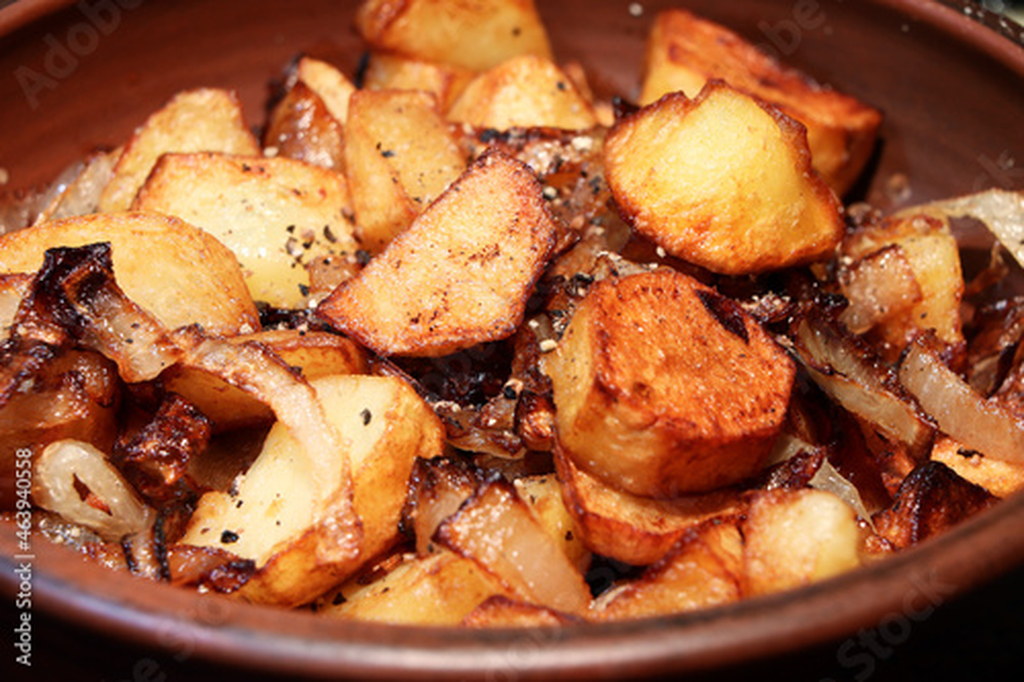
**Measure the straight-line distance from the fried potato at pixel <293, 490> to the browned potato crust at pixel <666, 386>. (Unit: centimetres) Number only.**
6.0

**How wide is the browned potato crust at pixel <666, 386>, so I know how far to open the claw, in centimetres? Number only.**
3.4

**The onion slice at pixel <97, 484> is how far from the camera, in centimetres? Number only.**
22.2

**Any idea how wide the onion slice at pixel <97, 484> is, in centimetres? Number only.**
1.1

